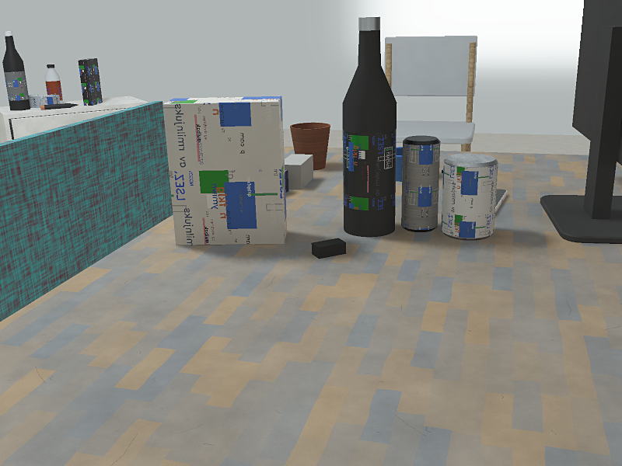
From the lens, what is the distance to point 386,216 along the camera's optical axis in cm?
97.1

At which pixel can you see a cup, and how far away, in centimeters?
(312,141), 136.0 centimeters

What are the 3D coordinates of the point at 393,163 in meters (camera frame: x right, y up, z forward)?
(0.117, 0.098, 0.960)

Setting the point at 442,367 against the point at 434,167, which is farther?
the point at 434,167

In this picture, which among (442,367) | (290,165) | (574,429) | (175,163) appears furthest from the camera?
(290,165)

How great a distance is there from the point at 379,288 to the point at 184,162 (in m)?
0.33

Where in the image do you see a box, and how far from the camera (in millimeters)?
[226, 170], 924 millimeters

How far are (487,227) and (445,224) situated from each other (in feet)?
0.19

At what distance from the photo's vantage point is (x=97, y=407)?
0.57m

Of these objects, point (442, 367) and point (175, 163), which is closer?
point (442, 367)

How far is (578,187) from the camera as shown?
1206mm

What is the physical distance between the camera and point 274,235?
95.1 cm

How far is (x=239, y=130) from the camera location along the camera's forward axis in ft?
2.97

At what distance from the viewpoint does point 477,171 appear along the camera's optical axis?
91.4 centimetres

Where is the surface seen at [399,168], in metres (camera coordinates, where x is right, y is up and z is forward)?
(0.165, 0.122, 1.272)

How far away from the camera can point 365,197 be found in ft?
3.14

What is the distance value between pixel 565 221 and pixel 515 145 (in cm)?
415.7

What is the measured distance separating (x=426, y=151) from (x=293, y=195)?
32.5cm

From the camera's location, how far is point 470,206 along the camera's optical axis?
3.050ft
